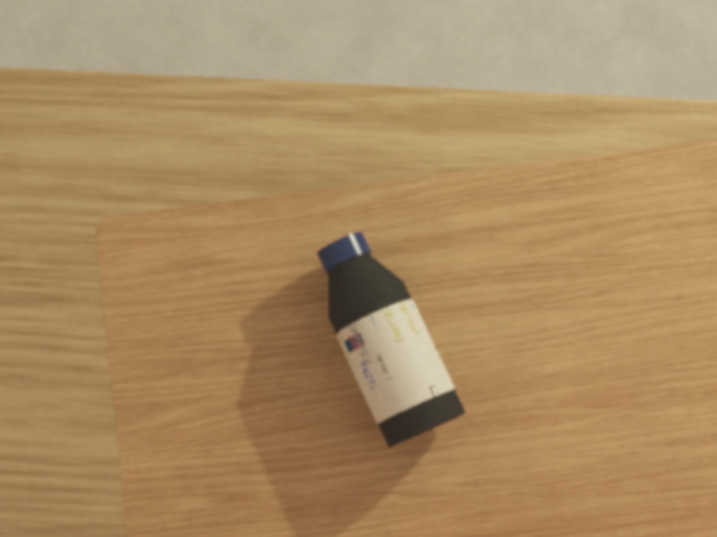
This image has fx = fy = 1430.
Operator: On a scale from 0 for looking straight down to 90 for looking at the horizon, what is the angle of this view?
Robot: ~11 deg
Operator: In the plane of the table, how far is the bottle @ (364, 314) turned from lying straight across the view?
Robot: ~65 deg
